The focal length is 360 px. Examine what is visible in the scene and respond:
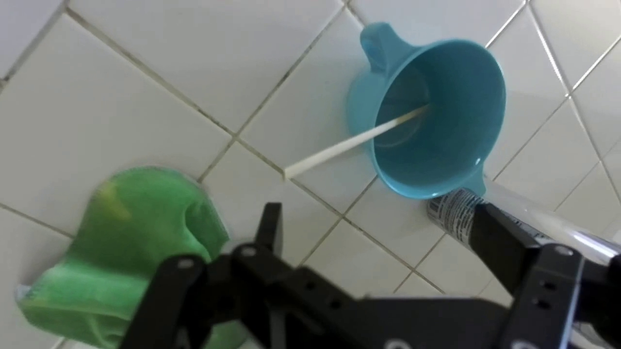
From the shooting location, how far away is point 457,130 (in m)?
0.259

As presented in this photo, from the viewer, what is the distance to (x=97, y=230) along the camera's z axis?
22.0 cm

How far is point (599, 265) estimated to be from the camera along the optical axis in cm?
11.5

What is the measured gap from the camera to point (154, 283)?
9.8 centimetres

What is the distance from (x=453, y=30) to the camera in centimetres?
26.6

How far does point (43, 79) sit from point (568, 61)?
39.7cm

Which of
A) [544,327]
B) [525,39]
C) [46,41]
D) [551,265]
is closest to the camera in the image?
[544,327]

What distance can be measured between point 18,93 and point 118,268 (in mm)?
115

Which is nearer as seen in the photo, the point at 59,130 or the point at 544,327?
the point at 544,327

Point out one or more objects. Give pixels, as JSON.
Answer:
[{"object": "stick", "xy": [356, 140]}]

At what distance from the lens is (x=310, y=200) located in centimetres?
27.9

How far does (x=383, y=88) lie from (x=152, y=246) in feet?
0.572

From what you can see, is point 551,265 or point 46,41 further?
point 46,41

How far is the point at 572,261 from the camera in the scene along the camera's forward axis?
0.108 m

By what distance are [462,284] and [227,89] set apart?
1.061 feet

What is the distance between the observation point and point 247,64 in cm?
22.3

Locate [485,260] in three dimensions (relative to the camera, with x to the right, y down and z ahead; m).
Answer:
(0.073, 0.036, 0.150)

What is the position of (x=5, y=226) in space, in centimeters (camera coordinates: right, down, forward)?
(-18.0, 3.0, 20.9)
